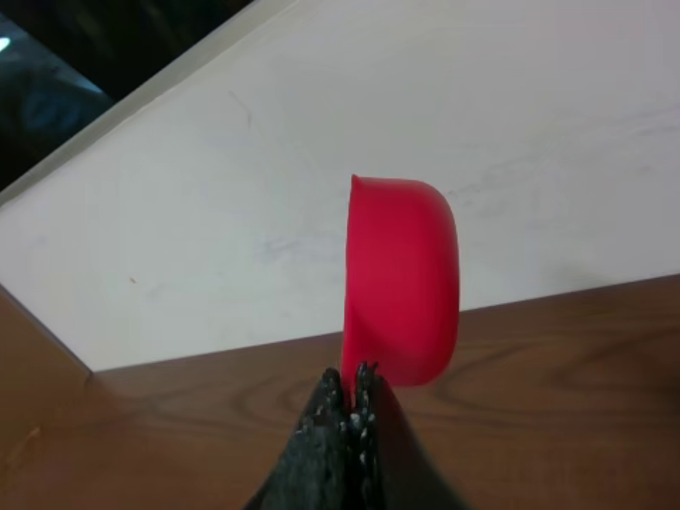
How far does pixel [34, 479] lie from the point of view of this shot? 718 millimeters.
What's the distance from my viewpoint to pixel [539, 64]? 354 millimeters.
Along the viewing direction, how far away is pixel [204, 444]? 568 millimeters.
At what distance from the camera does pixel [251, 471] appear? 488 millimeters.
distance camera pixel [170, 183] 560 millimeters.
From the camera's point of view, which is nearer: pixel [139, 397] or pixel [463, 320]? Pixel [463, 320].
